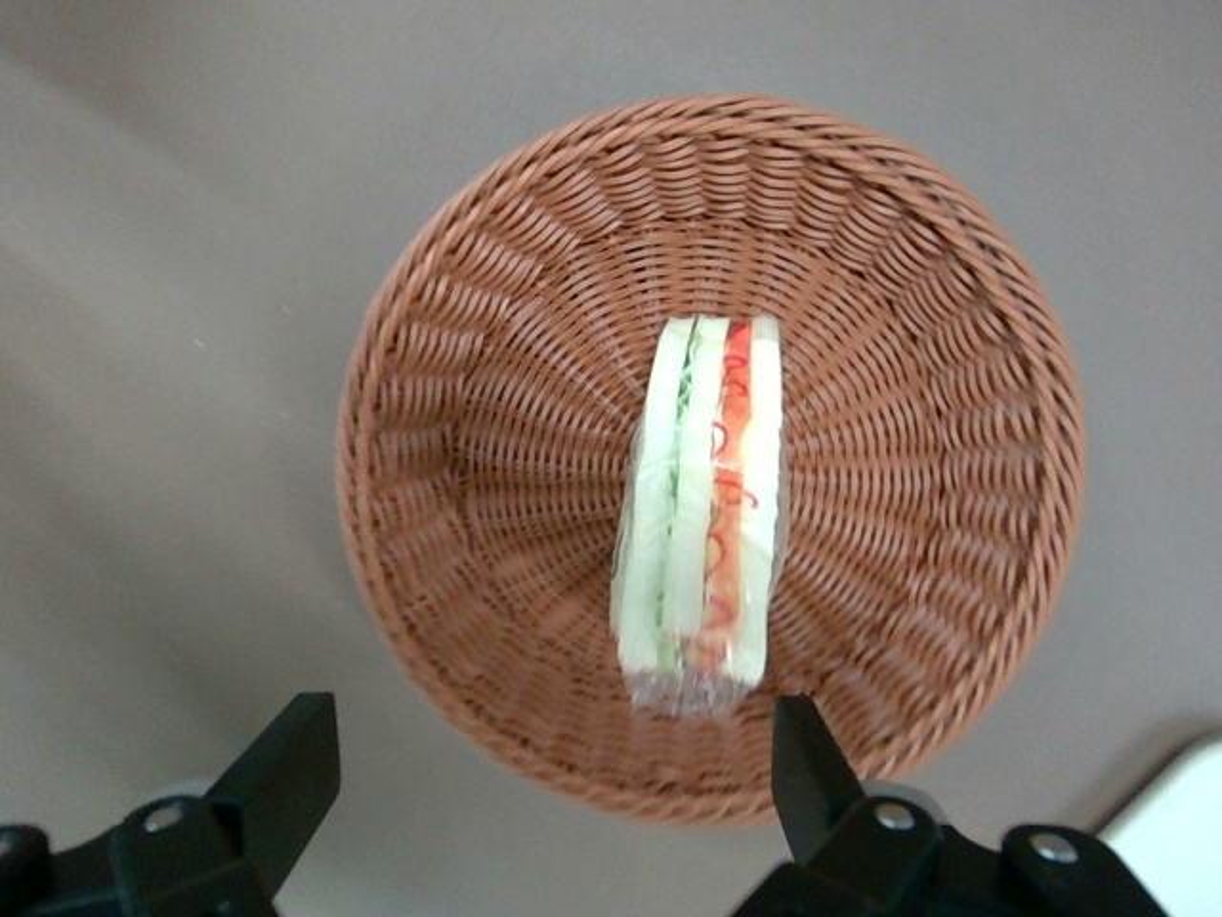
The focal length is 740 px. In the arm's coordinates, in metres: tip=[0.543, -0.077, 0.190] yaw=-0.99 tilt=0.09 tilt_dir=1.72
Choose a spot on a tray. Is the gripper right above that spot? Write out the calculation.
Tray: at (1169, 824)
Spot straight below the gripper: (620, 536)
Offset right in the picture ≈ 0.259 m
Offset up in the picture ≈ -0.143 m
Picture right, in the arm's axes = (cos(yaw), sin(yaw)) = (cos(-0.99), sin(-0.99)) = (0.549, -0.836)
Picture up, in the arm's axes = (-sin(yaw), cos(yaw)) = (0.836, 0.549)
Move = offset right × picture right + offset up × picture up = 0.259 × (0.549, -0.836) + (-0.143) × (0.836, 0.549) = (0.023, -0.295) m
Target = tip + move = (0.543, -0.077) + (0.023, -0.295) = (0.566, -0.372) m
Distance to move = √(0.023² + (-0.295)²) = 0.296 m
Lined up (within 0.02 m)? 0.296 ≥ 0.02, so no
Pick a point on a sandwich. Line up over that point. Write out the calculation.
Sandwich: at (699, 518)
Spot straight below the gripper: (620, 536)
Offset right in the picture ≈ 0.034 m
Offset up in the picture ≈ 0.026 m
Picture right, in the arm's axes = (cos(yaw), sin(yaw)) = (cos(-0.99), sin(-0.99)) = (0.549, -0.836)
Picture up, in the arm's axes = (-sin(yaw), cos(yaw)) = (0.836, 0.549)
Move = offset right × picture right + offset up × picture up = 0.034 × (0.549, -0.836) + 0.026 × (0.836, 0.549) = (0.040, -0.014) m
Target = tip + move = (0.543, -0.077) + (0.040, -0.014) = (0.583, -0.091) m
Distance to move = √(0.040² + (-0.014)²) = 0.042 m
Lined up before moving (within 0.02 m)? 0.042 ≥ 0.02, so no
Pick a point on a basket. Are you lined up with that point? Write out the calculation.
Basket: at (917, 344)
Spot straight below the gripper: (620, 536)
Offset right in the picture ≈ 0.129 m
Offset up in the picture ≈ 0.084 m
Picture right, in the arm's axes = (cos(yaw), sin(yaw)) = (cos(-0.99), sin(-0.99)) = (0.549, -0.836)
Picture up, in the arm's axes = (-sin(yaw), cos(yaw)) = (0.836, 0.549)
Move = offset right × picture right + offset up × picture up = 0.129 × (0.549, -0.836) + 0.084 × (0.836, 0.549) = (0.141, -0.062) m
Target = tip + move = (0.543, -0.077) + (0.141, -0.062) = (0.684, -0.139) m
Distance to move = √(0.141² + (-0.062)²) = 0.154 m
Lined up (within 0.02 m)? 0.154 ≥ 0.02, so no
